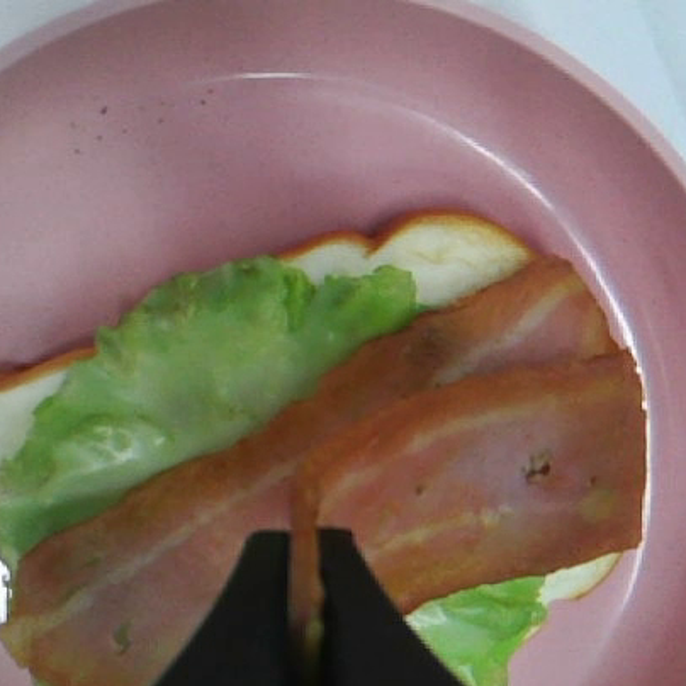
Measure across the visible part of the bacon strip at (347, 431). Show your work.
True size ≈ 13.4 cm
Edges: (29, 667), (569, 267)
Size in the image = √((569 - 29)² + (667 - 267)²) = 672 px
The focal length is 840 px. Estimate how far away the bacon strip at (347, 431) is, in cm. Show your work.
Distance = focal length · true size / size in the image = 840 · 13.4 / 672 = 16.8 cm
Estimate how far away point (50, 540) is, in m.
0.158
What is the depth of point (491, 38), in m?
0.166
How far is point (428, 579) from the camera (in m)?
0.166
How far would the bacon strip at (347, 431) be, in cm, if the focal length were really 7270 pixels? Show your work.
Distance = focal length · true size / size in the image = 7270 · 13.4 / 672 = 145.0 cm
